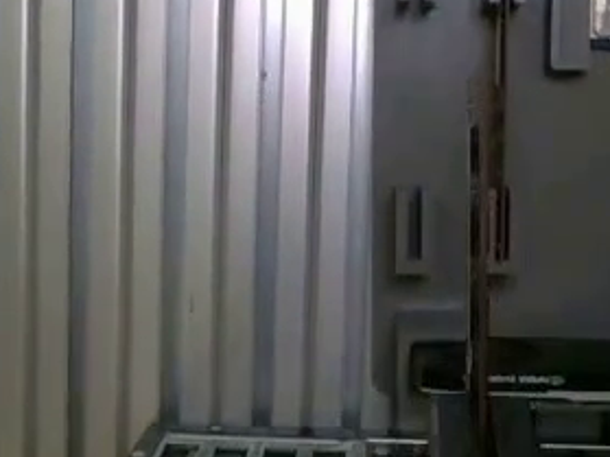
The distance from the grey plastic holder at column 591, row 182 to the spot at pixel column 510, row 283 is 2 inches.
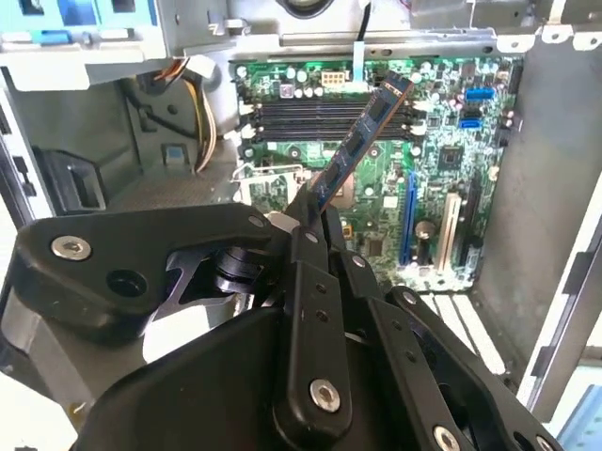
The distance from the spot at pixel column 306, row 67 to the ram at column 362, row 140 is 8 inches.
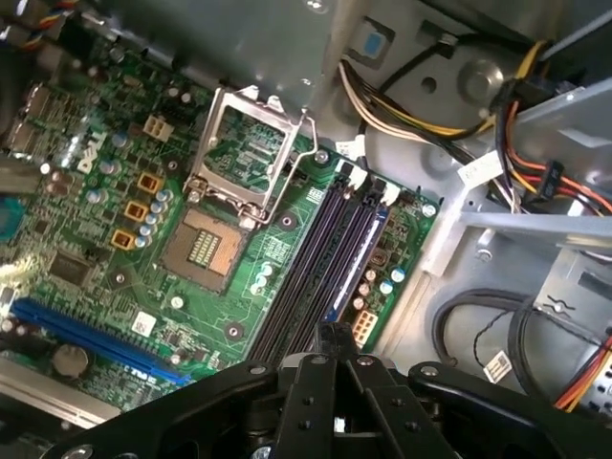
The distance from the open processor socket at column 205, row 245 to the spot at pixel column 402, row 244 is 5 inches.
